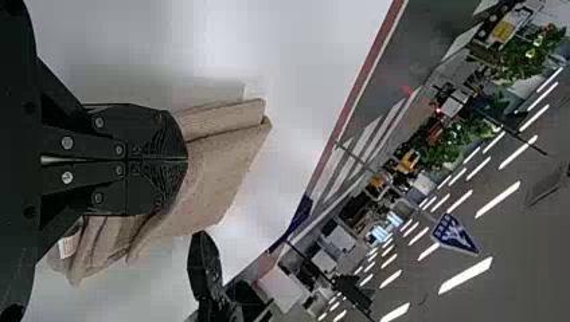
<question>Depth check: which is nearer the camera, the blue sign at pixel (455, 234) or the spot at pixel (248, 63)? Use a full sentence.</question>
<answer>The nearer to the camera, of the blue sign at pixel (455, 234) and the spot at pixel (248, 63), is the spot at pixel (248, 63).</answer>
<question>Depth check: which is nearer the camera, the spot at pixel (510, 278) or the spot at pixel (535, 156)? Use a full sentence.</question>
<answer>The nearer to the camera, of the spot at pixel (510, 278) and the spot at pixel (535, 156), is the spot at pixel (510, 278).</answer>
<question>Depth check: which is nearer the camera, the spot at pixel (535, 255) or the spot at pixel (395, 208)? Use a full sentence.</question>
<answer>The nearer to the camera, of the spot at pixel (535, 255) and the spot at pixel (395, 208), is the spot at pixel (535, 255).</answer>
